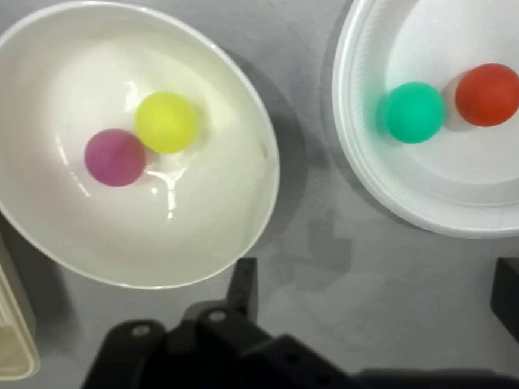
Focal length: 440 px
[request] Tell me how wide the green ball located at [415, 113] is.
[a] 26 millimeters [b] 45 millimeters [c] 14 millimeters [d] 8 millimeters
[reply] [b] 45 millimeters
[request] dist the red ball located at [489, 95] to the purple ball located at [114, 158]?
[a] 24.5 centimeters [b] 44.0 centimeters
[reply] [a] 24.5 centimeters
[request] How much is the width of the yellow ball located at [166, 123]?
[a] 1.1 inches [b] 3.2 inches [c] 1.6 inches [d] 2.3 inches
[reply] [c] 1.6 inches
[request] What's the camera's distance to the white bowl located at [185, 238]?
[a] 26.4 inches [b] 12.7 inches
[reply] [b] 12.7 inches
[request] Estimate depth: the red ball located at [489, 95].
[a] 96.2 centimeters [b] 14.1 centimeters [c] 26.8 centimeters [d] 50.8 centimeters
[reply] [c] 26.8 centimeters
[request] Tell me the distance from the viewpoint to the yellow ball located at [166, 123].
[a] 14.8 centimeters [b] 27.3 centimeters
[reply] [b] 27.3 centimeters
